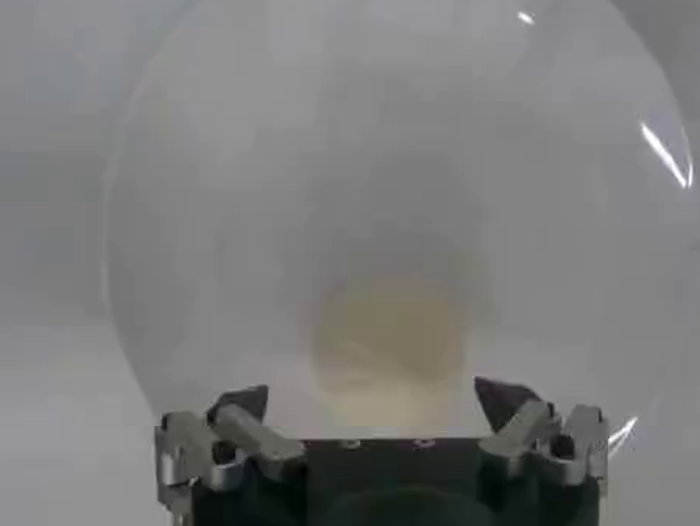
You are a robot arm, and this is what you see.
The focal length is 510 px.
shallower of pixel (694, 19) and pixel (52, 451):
pixel (52, 451)
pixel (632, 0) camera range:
29 centimeters
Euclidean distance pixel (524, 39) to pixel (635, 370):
20 centimeters
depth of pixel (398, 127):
26 centimeters
